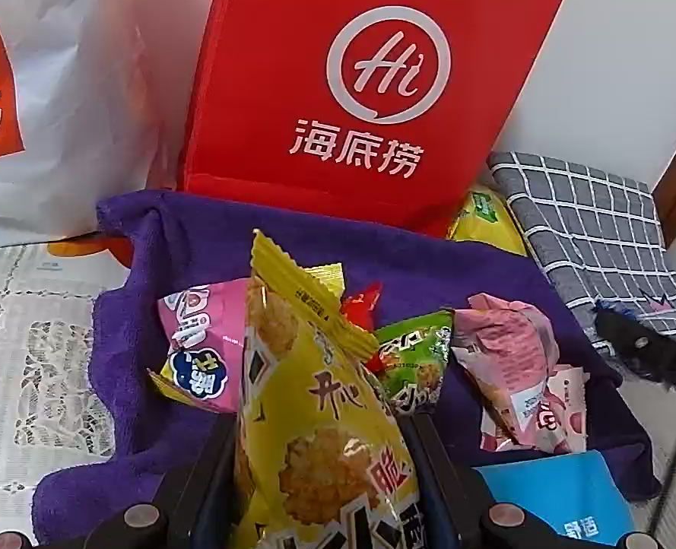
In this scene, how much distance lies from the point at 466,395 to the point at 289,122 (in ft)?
0.690

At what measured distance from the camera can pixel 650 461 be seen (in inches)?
10.34

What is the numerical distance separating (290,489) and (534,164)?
0.471 m

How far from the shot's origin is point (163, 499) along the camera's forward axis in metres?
0.073

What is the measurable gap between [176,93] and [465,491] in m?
0.362

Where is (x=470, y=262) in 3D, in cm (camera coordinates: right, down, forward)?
(11.2, -1.1, 38.4)

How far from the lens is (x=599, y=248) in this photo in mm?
470

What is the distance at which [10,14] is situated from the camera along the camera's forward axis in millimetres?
158

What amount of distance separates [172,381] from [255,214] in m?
0.148

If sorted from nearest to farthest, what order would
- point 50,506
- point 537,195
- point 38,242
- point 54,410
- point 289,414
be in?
point 289,414
point 50,506
point 54,410
point 38,242
point 537,195

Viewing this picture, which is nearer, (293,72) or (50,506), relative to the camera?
(50,506)

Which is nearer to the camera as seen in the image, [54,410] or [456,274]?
[54,410]

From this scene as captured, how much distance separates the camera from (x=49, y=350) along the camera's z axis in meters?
0.210

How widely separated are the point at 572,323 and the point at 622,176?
0.360m

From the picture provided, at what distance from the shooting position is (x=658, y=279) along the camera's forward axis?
20.53 inches

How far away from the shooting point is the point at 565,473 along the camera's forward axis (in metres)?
0.189

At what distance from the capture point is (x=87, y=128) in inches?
9.10

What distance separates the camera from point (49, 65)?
18.8 centimetres

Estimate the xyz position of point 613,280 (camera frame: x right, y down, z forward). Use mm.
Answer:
(301, 2, 449)

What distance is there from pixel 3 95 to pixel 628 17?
0.590 metres

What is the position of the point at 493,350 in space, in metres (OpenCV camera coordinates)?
(0.086, 0.041, 0.246)

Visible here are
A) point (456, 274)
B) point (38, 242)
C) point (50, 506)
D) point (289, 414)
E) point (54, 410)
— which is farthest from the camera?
point (456, 274)

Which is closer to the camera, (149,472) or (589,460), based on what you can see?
(149,472)
